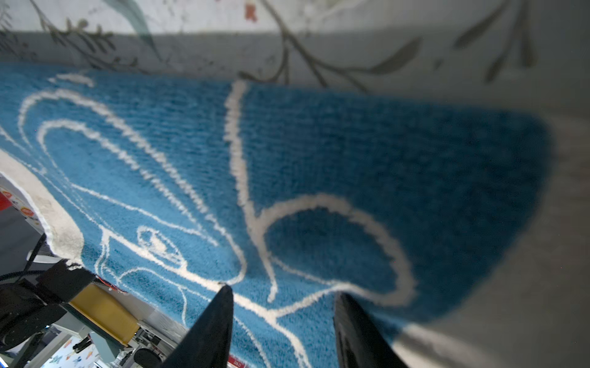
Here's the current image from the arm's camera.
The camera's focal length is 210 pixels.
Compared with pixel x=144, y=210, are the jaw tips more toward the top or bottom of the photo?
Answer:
Bottom.
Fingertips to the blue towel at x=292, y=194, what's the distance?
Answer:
Roughly 5.0 centimetres.
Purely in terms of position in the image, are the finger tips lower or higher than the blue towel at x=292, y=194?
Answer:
Lower.
